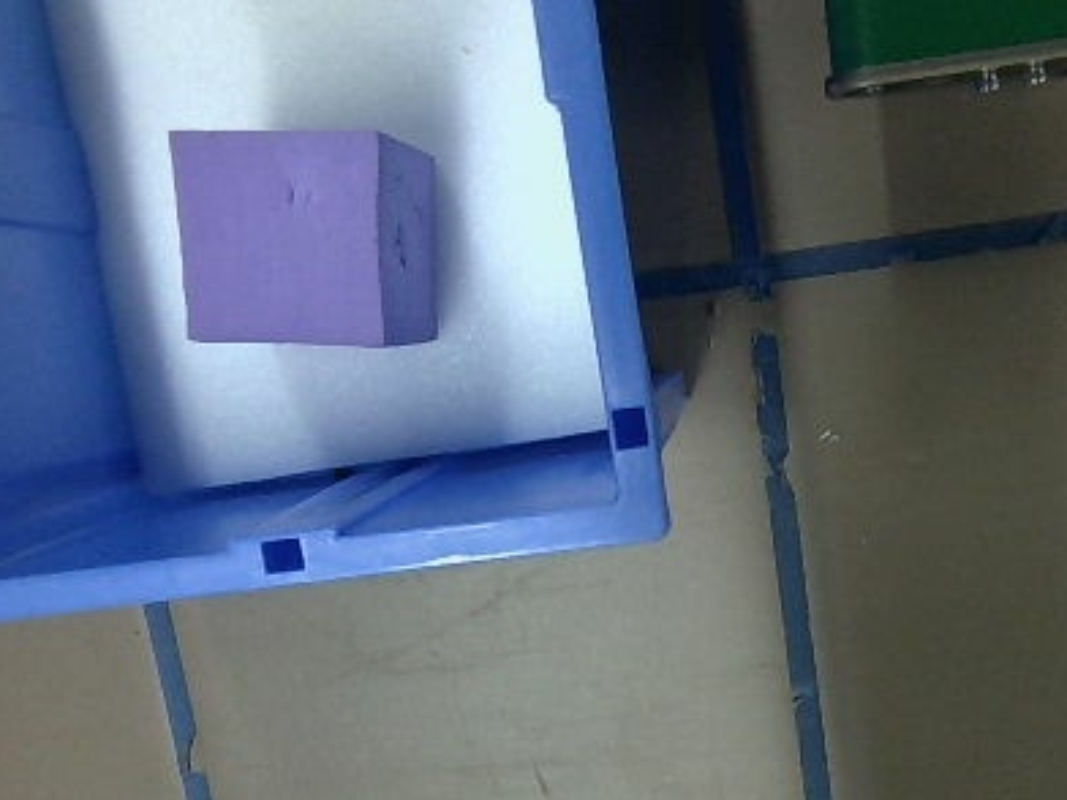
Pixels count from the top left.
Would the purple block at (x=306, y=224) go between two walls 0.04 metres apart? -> no
